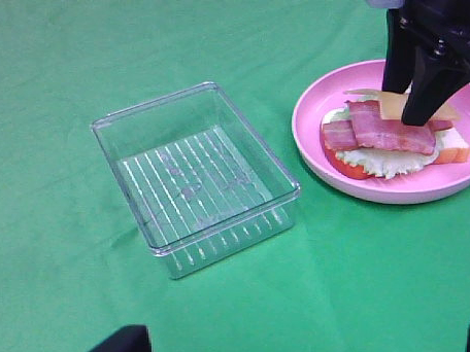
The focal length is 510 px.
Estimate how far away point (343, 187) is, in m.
0.474
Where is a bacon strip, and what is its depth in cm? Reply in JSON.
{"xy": [375, 133], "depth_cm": 47.2}
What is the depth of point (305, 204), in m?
0.484
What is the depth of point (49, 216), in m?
0.482
